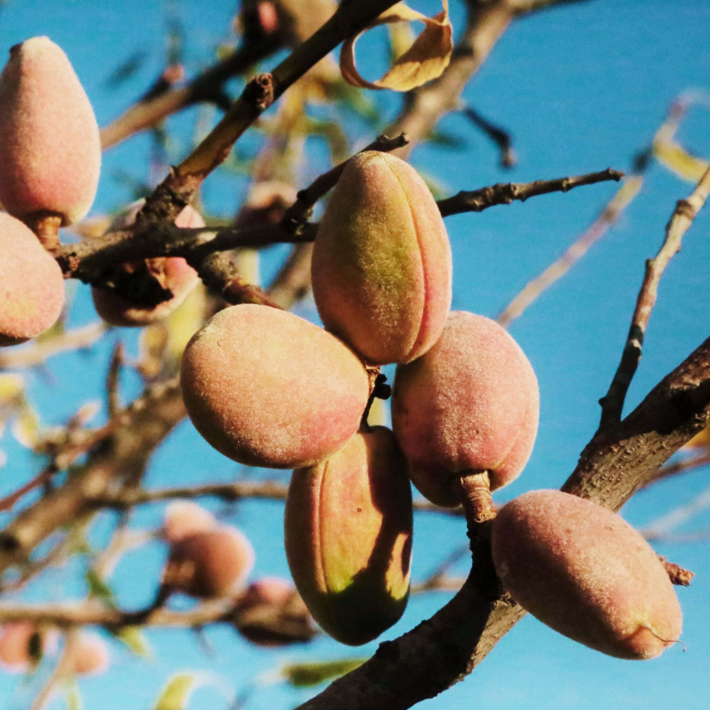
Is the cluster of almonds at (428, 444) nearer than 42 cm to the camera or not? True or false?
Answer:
true
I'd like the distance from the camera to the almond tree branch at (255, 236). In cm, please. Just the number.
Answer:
25.8
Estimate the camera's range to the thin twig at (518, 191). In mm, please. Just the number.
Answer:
240
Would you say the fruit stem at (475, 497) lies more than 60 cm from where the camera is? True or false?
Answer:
false
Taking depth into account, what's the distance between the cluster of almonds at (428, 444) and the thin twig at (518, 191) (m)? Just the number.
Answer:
0.047
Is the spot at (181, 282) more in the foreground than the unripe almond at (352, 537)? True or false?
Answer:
false
